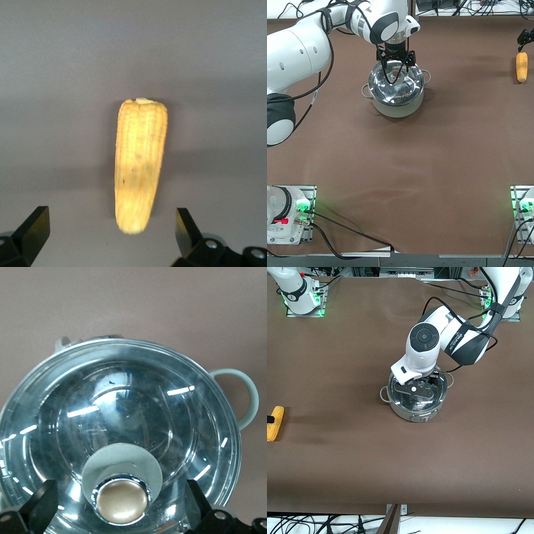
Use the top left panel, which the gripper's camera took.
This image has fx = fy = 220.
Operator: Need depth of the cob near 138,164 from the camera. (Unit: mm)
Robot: 215 millimeters
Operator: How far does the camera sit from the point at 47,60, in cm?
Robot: 23.3 centimeters
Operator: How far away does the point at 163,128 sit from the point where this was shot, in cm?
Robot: 21.5 centimeters
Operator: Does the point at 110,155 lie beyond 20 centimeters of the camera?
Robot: yes
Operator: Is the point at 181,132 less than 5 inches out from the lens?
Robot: no
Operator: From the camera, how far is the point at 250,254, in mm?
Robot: 97 millimeters
